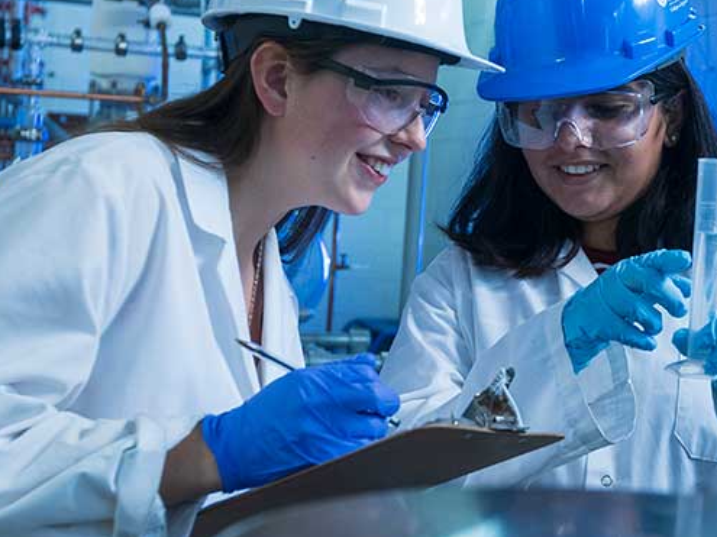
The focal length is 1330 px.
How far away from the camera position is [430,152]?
5.64 metres

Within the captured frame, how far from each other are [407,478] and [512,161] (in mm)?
983

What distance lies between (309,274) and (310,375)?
1106mm

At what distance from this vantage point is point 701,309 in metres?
1.49

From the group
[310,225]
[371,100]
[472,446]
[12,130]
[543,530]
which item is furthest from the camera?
[12,130]

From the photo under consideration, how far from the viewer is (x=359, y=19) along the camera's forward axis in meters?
1.53

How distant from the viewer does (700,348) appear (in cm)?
149

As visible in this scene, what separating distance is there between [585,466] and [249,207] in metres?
0.57

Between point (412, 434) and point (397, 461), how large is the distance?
0.05 metres

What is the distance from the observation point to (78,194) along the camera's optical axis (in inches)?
53.8

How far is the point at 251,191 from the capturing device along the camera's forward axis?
1.63 meters

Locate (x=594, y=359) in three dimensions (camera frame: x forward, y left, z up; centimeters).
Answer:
(175, -31, -12)

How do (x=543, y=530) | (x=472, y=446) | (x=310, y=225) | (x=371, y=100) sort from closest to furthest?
1. (x=543, y=530)
2. (x=472, y=446)
3. (x=371, y=100)
4. (x=310, y=225)

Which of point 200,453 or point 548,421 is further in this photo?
point 548,421

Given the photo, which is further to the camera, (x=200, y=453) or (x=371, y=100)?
(x=371, y=100)

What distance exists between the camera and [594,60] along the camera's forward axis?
6.35ft

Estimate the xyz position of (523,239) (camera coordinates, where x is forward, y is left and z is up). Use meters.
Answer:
(2.04, -0.26, 0.04)

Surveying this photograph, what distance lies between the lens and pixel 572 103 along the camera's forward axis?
1.90 m

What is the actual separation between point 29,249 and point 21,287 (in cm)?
4

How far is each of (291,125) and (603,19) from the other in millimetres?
595

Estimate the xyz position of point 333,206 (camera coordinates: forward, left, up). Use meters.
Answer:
(1.64, 0.03, 0.08)

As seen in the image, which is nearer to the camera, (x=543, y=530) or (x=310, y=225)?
(x=543, y=530)

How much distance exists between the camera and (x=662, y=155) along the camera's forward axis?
6.59 feet
